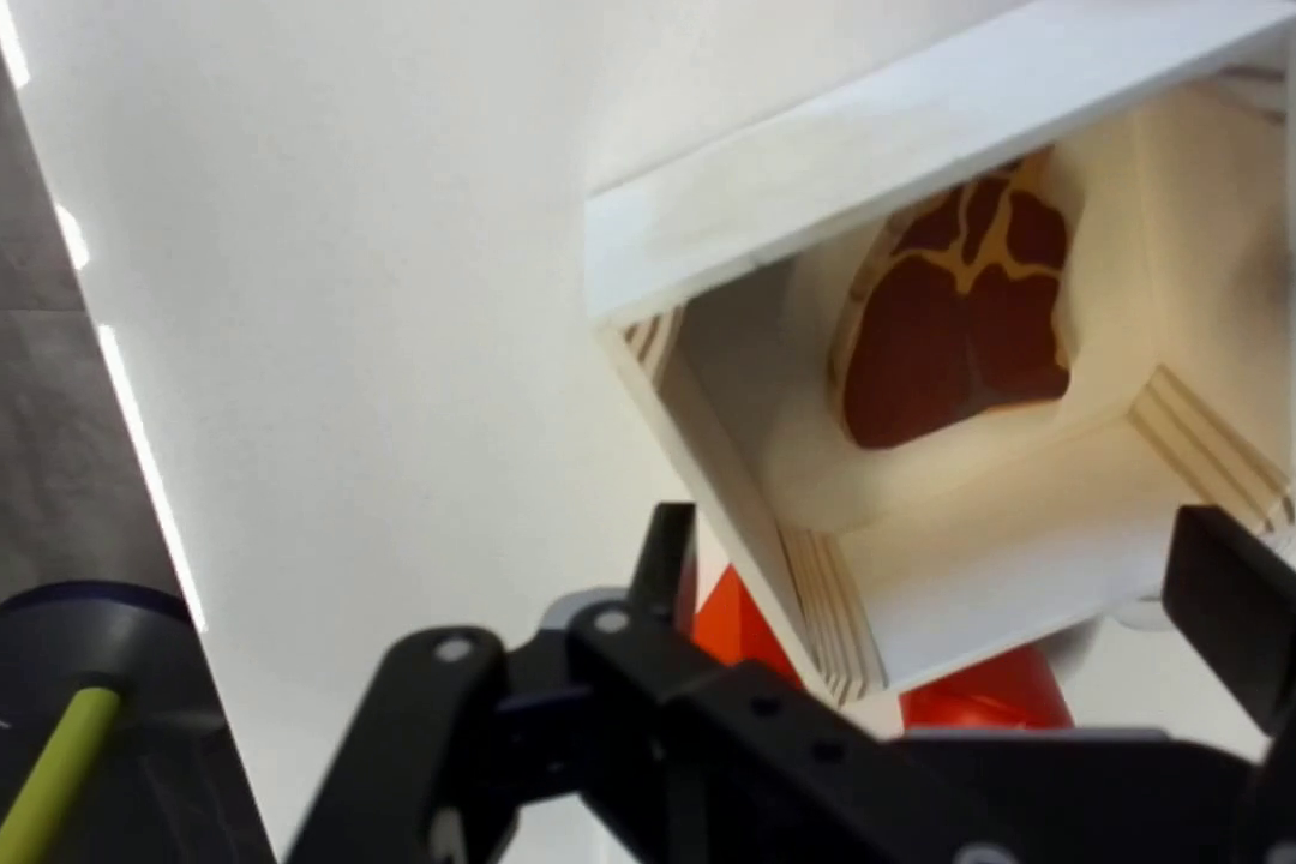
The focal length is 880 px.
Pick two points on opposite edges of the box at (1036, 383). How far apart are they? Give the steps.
Real size ~ 14.0 cm
Endpoints: (905, 59), (1125, 603)
Size in the image = sqrt((1125 - 905)**2 + (603 - 59)**2) = 587 px
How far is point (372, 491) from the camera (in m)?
0.24
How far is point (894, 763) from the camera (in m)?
0.08
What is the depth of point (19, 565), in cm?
123.5
